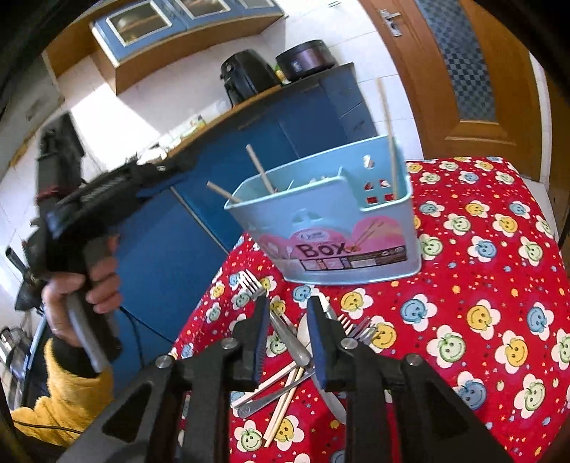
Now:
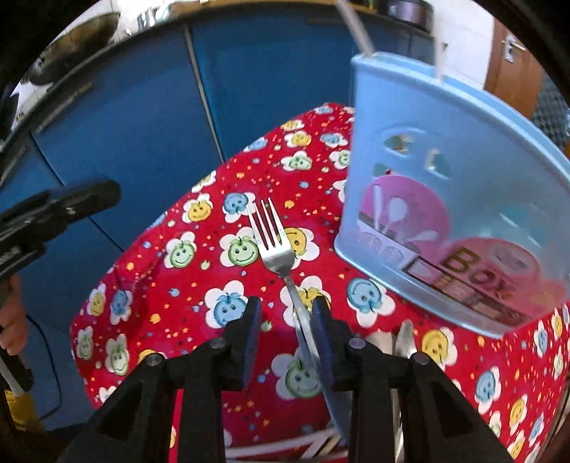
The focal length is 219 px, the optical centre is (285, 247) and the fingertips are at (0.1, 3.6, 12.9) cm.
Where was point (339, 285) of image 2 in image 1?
[288, 294]
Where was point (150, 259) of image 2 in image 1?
[199, 323]
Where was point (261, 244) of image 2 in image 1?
[250, 293]
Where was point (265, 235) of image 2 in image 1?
[250, 288]
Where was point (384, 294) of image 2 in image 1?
[313, 287]
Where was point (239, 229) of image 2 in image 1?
[239, 290]
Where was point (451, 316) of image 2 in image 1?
[357, 279]
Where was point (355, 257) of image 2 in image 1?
[291, 277]
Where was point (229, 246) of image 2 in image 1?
[236, 300]
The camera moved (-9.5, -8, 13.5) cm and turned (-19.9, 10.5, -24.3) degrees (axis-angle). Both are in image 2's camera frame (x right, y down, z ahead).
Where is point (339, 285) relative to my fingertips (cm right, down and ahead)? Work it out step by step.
In image 1: (288, 294)
Lens distortion: small
Corrected for the turn = (288, 294) rotated by (19.9, -10.5, 24.3) degrees = (245, 208)
Disparity in x = 245 - 339 = -94 px
Pixels from centre = 245 - 285 = -40 px
Depth = (focal length * move right - pixels from centre * move ahead) / disparity = (219 * (-9.5) - (-40) * 13.5) / (-94) = (-2080.5 - (-540)) / (-94) = -1540.5 / (-94) = 16.4 cm
Right of the camera: about 4.2 cm
Down from the camera: about 2.9 cm
From the fingertips = (right, down, depth) - fingertips = (4.2, 2.9, 16.4) - (0.1, 3.6, 12.9) = (4.1, -0.7, 3.5) cm
Between the fingers? no
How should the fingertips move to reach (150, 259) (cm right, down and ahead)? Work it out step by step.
In image 1: (199, 323)
Lens distortion: too large to triangulate
Depth: about 18.8 cm
Right of the camera: about -13.4 cm
Down from the camera: about 1.1 cm
From the fingertips = (right, down, depth) - fingertips = (-13.4, 1.1, 18.8) - (0.1, 3.6, 12.9) = (-13.5, -2.5, 5.9) cm
Between the fingers? no
